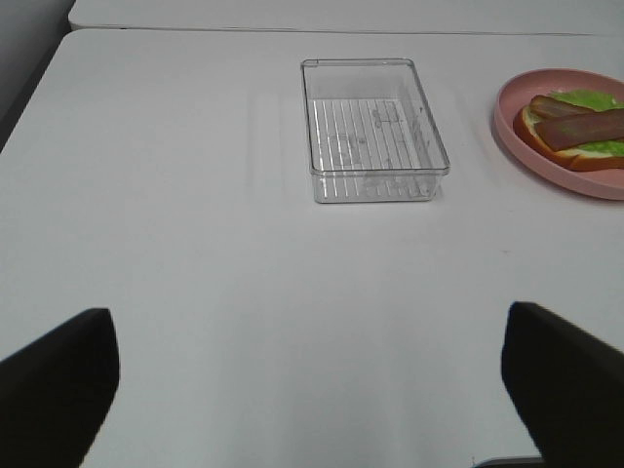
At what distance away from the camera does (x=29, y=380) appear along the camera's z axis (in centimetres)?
8.5

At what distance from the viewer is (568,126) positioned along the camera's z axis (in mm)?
517

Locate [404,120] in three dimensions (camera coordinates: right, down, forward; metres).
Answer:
(0.112, -0.110, 0.572)

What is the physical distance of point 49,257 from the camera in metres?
0.426

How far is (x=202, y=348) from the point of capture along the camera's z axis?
0.377 meters

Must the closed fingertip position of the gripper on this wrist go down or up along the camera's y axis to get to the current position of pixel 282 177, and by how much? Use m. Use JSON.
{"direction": "up", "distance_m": 0.068}

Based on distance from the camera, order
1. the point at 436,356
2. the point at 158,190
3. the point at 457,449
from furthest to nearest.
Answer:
1. the point at 158,190
2. the point at 436,356
3. the point at 457,449

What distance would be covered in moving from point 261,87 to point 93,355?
531 mm

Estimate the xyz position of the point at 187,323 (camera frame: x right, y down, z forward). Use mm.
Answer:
(-99, 89, 390)

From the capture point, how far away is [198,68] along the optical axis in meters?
0.623

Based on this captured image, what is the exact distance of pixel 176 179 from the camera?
49.4 cm

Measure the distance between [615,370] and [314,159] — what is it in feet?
1.441

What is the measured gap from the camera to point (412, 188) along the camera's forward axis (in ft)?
1.565

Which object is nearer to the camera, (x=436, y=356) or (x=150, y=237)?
(x=436, y=356)

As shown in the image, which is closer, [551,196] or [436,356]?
[436,356]

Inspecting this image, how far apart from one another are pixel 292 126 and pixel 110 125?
204 millimetres

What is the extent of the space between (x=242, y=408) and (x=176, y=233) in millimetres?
175

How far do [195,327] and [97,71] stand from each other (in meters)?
0.391

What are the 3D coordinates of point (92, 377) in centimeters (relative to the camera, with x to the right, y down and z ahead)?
(-4.8, 3.6, 10.7)

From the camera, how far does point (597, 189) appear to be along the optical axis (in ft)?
1.587

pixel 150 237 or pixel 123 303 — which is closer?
pixel 123 303

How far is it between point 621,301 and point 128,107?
0.541 meters

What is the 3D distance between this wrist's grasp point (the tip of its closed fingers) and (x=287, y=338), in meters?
0.273

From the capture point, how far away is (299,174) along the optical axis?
506 mm

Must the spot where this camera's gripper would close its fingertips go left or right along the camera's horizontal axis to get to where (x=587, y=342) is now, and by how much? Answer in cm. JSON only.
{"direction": "right", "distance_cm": 5.5}

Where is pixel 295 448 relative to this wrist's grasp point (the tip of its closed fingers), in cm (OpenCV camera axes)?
(-0.9, 13.0, 21.1)

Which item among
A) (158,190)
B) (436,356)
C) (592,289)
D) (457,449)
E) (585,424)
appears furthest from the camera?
(158,190)
